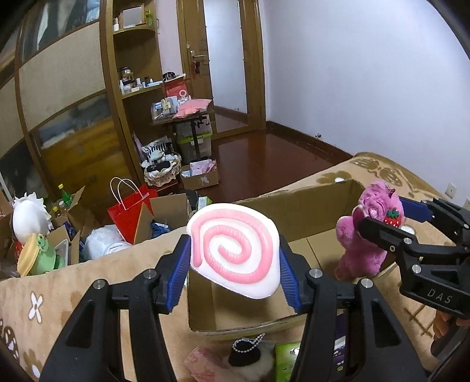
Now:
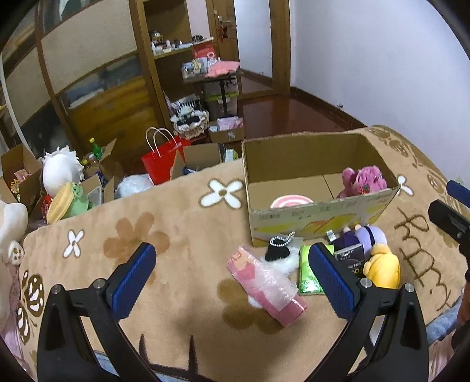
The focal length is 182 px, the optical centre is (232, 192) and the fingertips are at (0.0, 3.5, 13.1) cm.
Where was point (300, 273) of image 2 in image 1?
[276, 375]
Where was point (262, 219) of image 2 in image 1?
[211, 338]
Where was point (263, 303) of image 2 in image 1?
out of view
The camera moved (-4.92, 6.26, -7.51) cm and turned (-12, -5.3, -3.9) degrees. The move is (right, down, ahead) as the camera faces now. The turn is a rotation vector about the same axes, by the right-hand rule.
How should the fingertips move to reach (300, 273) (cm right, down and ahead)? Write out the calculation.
In image 1: (276, 375)
Lens distortion: too large to triangulate
Depth by eye ≈ 22.5 cm
Right of the camera ≈ 9.6 cm
Down from the camera ≈ 11.5 cm
Offset = (right, down, depth) − fingertips = (9.6, 11.5, 22.5) − (0.0, 3.5, 13.1) = (9.6, 8.0, 9.4) cm
Between the fingers? no
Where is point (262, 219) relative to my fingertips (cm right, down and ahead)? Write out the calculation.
In image 1: (211, 338)
Lens distortion: too large to triangulate
Depth by eye ≈ 21.7 cm
Right of the camera ≈ 3.6 cm
Down from the camera ≈ 3.4 cm
Offset = (right, down, depth) − fingertips = (3.6, 3.4, 21.7) − (0.0, 3.5, 13.1) = (3.6, -0.1, 8.6) cm
Between the fingers? no
